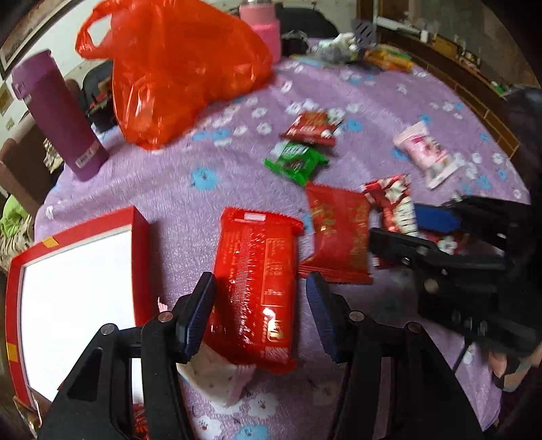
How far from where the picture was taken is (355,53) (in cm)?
31.4

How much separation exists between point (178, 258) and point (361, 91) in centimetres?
31.3

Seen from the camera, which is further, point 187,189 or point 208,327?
point 187,189

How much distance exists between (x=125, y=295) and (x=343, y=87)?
0.37m

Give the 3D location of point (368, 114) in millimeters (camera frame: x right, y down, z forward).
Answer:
(143, -142, 224)

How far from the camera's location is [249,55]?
230 millimetres

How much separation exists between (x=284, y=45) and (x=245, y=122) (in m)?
0.32

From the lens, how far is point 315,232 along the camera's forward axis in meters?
0.14

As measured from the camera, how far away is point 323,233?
0.448ft

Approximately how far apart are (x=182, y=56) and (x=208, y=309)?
0.885ft

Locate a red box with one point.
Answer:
[78,288]

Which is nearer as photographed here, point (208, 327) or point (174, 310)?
point (174, 310)

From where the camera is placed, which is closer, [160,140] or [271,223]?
[271,223]

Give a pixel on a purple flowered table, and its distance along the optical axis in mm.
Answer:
(210, 158), 195 mm

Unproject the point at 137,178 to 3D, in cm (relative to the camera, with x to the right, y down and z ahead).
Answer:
(-12.8, -4.5, 18.7)

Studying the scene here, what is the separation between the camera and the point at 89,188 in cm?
20.9

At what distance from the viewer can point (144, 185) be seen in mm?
189

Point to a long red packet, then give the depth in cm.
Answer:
(258, 281), 12.4 cm

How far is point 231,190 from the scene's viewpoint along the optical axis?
0.596ft

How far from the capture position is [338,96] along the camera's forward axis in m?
0.25
